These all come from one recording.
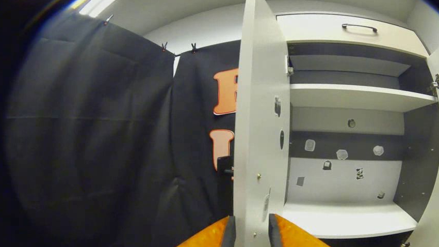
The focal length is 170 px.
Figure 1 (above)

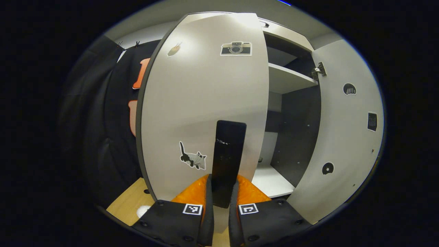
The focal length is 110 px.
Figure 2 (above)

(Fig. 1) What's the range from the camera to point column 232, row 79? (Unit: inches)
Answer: From the look of it, point column 232, row 79 is 16.4 inches from the camera.
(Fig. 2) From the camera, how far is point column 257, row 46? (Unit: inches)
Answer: Measured from the camera, point column 257, row 46 is 4.2 inches away.
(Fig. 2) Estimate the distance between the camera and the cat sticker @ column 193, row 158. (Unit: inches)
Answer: Along the camera's viewing axis, the cat sticker @ column 193, row 158 is 5.0 inches out.
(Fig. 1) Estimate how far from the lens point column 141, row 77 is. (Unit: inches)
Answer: Measured from the camera, point column 141, row 77 is 16.1 inches away.
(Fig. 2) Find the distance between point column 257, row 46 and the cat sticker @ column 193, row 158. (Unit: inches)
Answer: The segment joining point column 257, row 46 and the cat sticker @ column 193, row 158 has a length of 7.6 inches.
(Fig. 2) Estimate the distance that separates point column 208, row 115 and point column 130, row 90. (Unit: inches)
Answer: Measured point to point, point column 208, row 115 and point column 130, row 90 are 14.2 inches apart.
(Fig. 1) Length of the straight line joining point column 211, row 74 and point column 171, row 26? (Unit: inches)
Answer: The segment joining point column 211, row 74 and point column 171, row 26 has a length of 70.7 inches.
